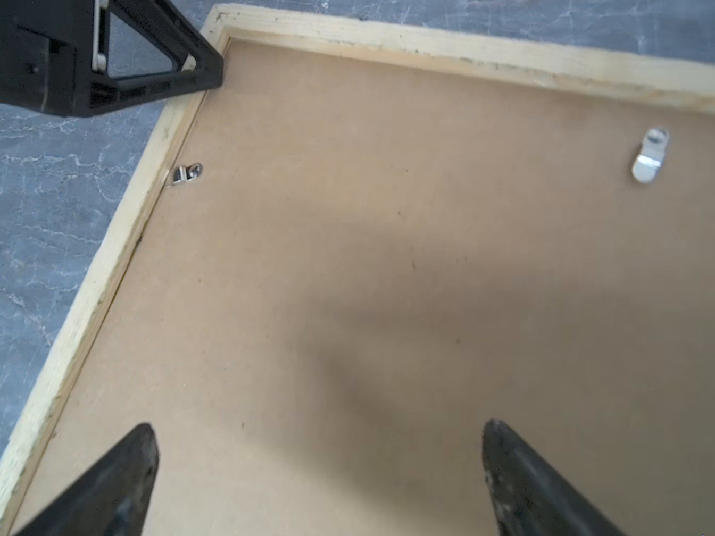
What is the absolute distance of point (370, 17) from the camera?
19.2 centimetres

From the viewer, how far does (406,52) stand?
0.171m

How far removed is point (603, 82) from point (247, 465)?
209 mm

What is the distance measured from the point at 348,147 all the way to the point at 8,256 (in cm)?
20.9

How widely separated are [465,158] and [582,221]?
0.051 metres

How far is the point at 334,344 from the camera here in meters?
0.157

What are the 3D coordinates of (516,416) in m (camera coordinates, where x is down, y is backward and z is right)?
(0.050, -0.145, 0.057)

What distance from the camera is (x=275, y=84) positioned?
0.185m

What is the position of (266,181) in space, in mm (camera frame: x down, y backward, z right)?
(-41, -175, -46)

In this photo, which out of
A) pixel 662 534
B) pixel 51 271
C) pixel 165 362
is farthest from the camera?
pixel 51 271

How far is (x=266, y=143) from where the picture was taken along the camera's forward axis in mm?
179

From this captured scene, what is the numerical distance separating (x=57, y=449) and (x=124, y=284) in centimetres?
7.7

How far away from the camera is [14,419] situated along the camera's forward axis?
0.172 meters

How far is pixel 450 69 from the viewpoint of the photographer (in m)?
0.171

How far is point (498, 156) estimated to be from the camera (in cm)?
16.2

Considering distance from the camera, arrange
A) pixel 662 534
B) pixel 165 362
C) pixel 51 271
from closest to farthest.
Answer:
pixel 662 534
pixel 165 362
pixel 51 271

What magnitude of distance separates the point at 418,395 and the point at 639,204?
0.362ft

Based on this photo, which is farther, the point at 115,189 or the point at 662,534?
the point at 115,189

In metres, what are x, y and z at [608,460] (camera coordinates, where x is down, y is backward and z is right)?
(0.061, -0.139, 0.084)

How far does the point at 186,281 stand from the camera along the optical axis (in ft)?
0.560

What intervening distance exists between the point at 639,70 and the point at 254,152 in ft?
0.559

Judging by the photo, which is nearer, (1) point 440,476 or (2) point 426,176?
(1) point 440,476

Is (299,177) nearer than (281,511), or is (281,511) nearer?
(281,511)
